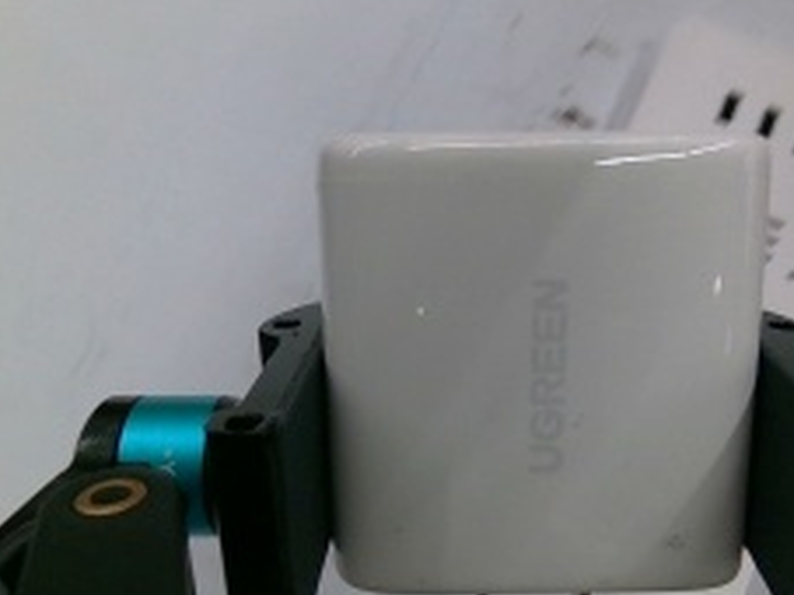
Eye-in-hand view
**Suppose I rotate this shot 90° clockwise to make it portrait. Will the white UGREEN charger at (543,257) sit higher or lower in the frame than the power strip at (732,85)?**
Higher.

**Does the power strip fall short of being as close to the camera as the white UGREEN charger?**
Yes.

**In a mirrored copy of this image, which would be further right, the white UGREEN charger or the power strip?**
The white UGREEN charger.

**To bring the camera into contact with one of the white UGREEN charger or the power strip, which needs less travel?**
The white UGREEN charger.

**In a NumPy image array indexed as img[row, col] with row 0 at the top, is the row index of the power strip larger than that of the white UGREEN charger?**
No.

